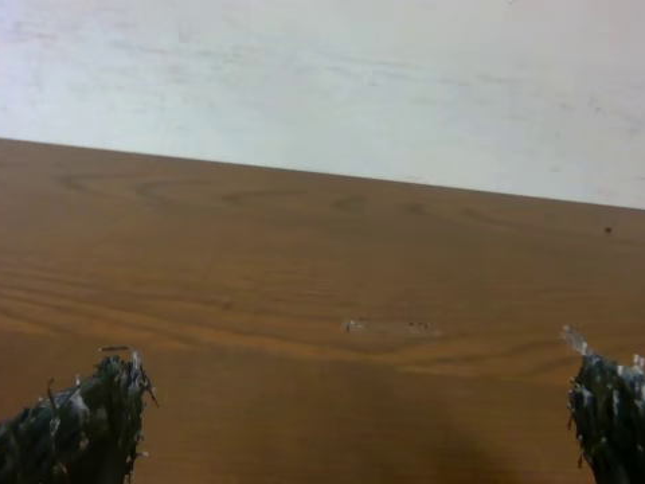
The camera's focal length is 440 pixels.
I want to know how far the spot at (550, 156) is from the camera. 58.3 cm.
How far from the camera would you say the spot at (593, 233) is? The spot at (593, 233) sits about 53.7 cm away.
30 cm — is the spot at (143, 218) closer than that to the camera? no
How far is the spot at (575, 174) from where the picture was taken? Roughly 59.3 cm from the viewpoint.
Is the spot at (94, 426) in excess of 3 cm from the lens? yes
